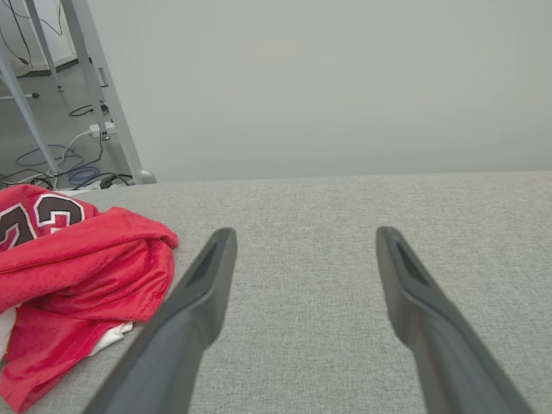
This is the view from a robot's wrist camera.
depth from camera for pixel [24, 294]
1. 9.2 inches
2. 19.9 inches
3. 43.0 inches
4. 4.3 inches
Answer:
1
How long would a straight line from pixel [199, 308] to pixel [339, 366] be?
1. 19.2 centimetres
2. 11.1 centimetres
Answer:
1
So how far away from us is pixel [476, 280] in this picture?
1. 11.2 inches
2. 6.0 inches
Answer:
1
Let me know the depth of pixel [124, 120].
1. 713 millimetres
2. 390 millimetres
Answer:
1
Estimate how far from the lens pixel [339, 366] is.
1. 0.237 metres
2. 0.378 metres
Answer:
1
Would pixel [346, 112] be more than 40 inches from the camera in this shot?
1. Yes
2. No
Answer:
2
